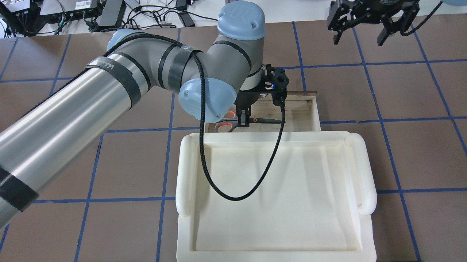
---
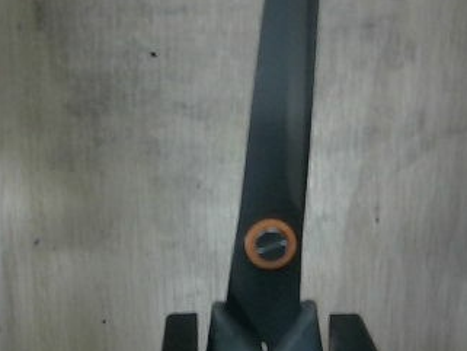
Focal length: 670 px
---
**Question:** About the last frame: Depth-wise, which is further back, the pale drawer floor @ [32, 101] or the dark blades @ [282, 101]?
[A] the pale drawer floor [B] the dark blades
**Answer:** [A]

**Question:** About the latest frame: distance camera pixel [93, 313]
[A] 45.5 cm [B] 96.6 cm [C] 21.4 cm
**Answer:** [C]

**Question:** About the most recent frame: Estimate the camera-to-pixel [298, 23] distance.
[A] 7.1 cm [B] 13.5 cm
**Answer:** [B]

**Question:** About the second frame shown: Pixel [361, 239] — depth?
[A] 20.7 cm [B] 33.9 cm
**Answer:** [A]

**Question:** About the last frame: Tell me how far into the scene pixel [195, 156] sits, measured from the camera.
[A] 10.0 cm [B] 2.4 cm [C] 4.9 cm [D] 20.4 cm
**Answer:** [D]

